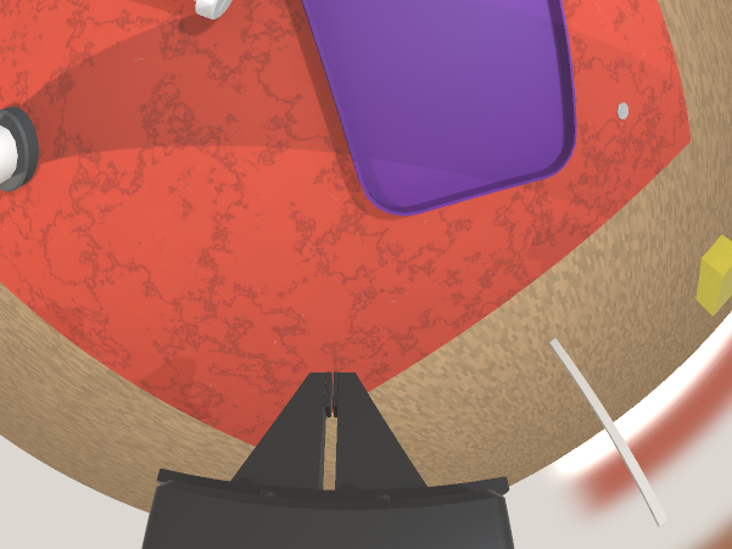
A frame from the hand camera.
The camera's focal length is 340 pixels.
<question>From the camera, how far is the tray seen at (446, 85)? Round it. Reply in plain English.</question>
<answer>Around 25 centimeters.</answer>
<question>For this image, determine the depth of pixel (527, 302). Round it. Reply in plain English.</question>
<answer>I'd say 153 centimeters.</answer>
<question>If you measured straight from pixel (527, 302) to the coin seen at (622, 111) with a ruler, what would you get? Round it. Reply in plain English.</question>
<answer>Around 139 centimeters, point to point.</answer>
<question>Tell me the distance from the viewpoint to the coin seen at (622, 111). Round it. Reply in plain English.</question>
<answer>That's 28 centimeters.</answer>
